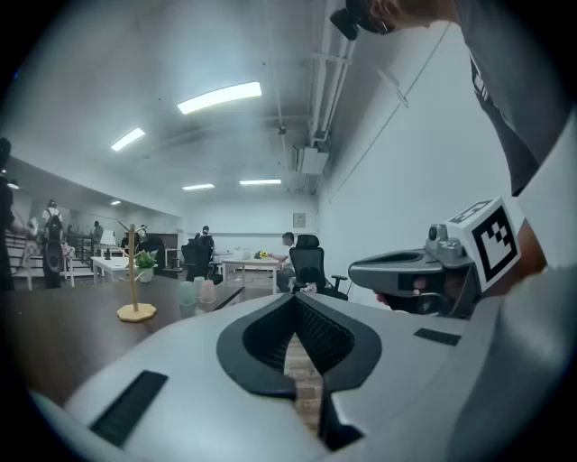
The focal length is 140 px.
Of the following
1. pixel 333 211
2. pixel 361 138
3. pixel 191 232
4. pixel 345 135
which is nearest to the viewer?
pixel 361 138

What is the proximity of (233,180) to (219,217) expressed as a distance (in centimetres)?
151.7

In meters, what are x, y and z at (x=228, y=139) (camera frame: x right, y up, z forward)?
(-1.489, 2.108, 2.756)

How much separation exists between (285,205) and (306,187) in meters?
1.06

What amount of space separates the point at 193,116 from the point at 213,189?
10.780 ft

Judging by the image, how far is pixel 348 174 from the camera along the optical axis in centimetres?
213.1

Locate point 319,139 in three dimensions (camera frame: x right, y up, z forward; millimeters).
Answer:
(488, 1500, 2056)

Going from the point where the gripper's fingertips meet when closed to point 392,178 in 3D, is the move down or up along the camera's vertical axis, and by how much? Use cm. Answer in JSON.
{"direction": "up", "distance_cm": 51.8}

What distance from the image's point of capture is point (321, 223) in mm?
4450

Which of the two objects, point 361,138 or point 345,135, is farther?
point 345,135

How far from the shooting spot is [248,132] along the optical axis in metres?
2.51

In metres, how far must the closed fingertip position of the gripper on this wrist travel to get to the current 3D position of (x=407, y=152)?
1.34

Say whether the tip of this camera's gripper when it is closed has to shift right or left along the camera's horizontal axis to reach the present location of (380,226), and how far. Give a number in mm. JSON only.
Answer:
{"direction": "right", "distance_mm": 962}

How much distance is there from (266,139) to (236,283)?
3.71 meters

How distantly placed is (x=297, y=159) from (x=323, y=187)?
1.56 metres

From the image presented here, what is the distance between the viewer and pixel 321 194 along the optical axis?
4.36 meters

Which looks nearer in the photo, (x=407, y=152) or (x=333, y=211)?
(x=407, y=152)

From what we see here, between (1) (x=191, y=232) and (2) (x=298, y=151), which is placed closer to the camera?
(2) (x=298, y=151)

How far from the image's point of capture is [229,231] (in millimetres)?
4909

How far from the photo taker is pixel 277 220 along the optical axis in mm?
5049

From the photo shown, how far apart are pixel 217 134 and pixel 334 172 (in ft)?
9.22

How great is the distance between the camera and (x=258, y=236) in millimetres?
4959

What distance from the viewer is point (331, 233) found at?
3283 mm

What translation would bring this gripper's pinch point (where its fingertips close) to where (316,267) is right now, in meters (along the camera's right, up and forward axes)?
(0.352, -0.501, 1.713)

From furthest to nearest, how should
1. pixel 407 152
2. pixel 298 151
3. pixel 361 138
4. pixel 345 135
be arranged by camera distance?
pixel 298 151, pixel 345 135, pixel 361 138, pixel 407 152

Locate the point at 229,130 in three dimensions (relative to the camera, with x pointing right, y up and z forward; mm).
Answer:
(-1366, 2163, 2501)

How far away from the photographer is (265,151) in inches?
128.52
